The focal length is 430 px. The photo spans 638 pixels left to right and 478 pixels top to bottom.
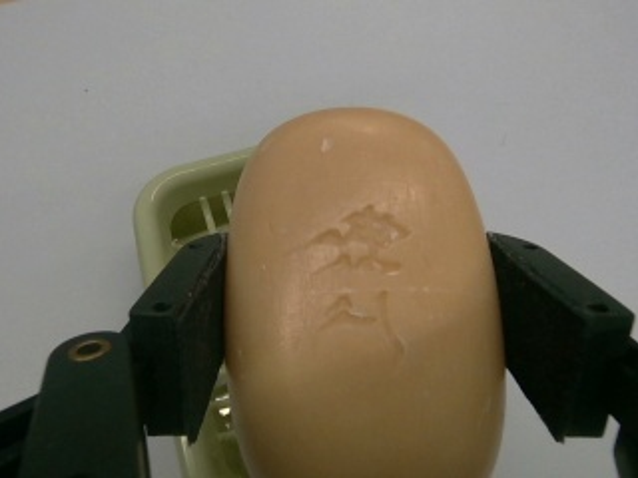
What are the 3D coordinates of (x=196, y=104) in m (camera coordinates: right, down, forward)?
(-0.062, -0.068, 0.218)

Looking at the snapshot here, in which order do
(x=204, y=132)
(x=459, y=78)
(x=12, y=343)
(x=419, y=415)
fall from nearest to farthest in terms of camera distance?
(x=419, y=415) < (x=12, y=343) < (x=204, y=132) < (x=459, y=78)

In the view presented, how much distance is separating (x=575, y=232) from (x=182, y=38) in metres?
0.224

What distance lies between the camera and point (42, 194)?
7.45 inches

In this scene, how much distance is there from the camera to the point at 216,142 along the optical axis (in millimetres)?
207

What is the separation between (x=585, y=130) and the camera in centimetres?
22.1

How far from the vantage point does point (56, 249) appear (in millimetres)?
177

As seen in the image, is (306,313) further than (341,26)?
No

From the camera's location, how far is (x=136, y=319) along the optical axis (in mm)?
66

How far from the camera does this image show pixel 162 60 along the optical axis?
23.1cm

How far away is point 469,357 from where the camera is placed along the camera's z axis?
0.076m

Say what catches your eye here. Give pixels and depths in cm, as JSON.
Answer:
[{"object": "pale green soap dish", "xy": [178, 200], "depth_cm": 16.1}]

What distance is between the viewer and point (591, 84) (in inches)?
9.33

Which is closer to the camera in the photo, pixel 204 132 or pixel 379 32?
pixel 204 132

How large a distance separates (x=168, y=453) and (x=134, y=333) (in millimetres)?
98

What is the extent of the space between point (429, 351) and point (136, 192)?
6.31 inches

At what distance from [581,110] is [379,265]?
0.209 meters

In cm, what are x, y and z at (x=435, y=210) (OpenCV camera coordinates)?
(2.2, -0.5, 8.3)
